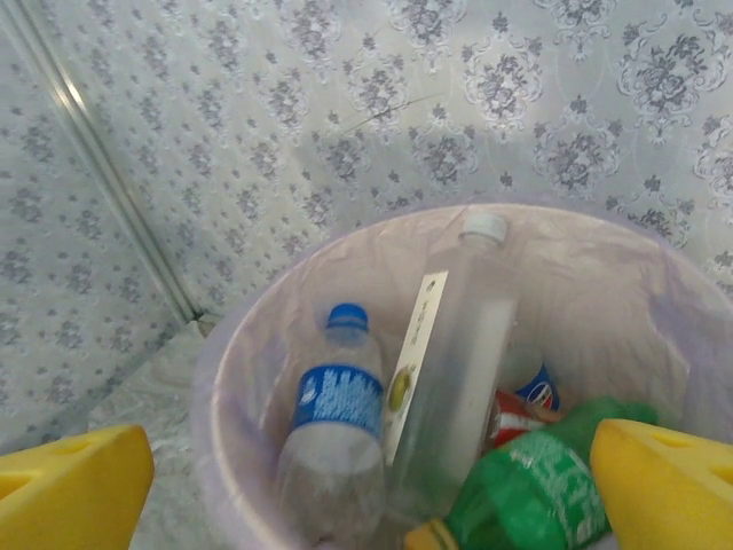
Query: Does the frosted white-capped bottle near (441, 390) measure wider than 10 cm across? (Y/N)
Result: N
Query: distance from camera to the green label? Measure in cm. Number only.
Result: 22.6
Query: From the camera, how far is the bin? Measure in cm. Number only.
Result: 29.3
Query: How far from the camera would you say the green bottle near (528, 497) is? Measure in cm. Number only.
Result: 21.8
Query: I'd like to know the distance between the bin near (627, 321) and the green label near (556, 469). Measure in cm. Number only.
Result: 12.2
